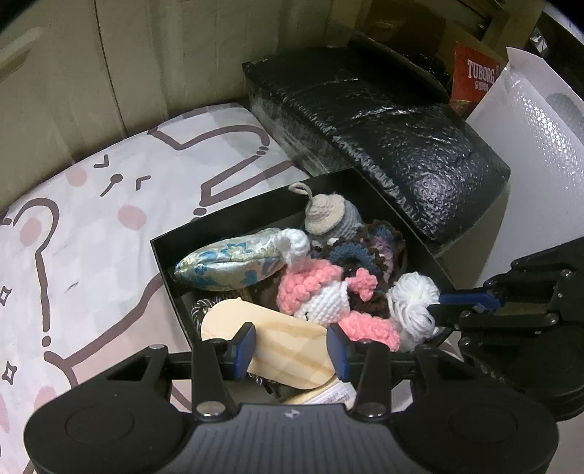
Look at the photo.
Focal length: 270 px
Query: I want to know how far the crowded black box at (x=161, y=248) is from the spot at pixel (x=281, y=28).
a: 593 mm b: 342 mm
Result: b
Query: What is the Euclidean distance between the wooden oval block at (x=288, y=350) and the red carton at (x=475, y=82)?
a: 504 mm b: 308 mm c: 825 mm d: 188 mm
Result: a
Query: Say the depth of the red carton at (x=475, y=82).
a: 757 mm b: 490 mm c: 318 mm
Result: c
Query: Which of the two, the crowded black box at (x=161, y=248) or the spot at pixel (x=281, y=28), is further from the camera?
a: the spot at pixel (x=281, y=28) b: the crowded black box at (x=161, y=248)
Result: a
